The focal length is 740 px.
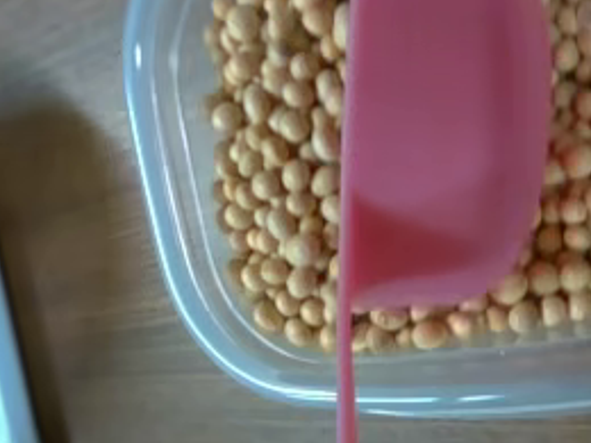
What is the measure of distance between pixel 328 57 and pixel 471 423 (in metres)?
0.117

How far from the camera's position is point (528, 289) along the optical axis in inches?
5.74

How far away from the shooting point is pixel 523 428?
0.204 meters

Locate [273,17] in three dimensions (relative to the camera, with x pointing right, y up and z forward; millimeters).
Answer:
(-4, 45, 170)

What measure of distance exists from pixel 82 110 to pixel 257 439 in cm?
14.5

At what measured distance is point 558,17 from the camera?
0.149 metres

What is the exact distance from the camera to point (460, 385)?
140 mm

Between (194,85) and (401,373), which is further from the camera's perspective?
(194,85)

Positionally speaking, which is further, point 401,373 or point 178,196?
point 178,196

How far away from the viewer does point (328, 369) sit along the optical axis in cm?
15.8

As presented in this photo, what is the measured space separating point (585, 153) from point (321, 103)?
0.058 meters

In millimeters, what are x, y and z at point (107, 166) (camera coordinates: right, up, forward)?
(-71, 20, 293)

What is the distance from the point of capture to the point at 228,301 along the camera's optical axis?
0.175 m

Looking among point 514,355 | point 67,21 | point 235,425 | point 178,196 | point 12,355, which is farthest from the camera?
point 12,355

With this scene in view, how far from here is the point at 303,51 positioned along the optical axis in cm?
16.8

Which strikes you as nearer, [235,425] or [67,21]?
[235,425]

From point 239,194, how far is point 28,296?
0.615 feet

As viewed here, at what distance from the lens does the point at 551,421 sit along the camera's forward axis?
0.200m

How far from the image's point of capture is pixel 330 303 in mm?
164

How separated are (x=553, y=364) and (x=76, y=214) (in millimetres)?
223

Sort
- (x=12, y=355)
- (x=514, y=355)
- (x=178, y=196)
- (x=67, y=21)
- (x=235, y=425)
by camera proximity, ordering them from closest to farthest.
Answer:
(x=514, y=355) < (x=178, y=196) < (x=235, y=425) < (x=67, y=21) < (x=12, y=355)

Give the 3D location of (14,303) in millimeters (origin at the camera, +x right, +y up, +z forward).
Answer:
(-124, -37, 335)

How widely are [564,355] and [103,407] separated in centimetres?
22.5
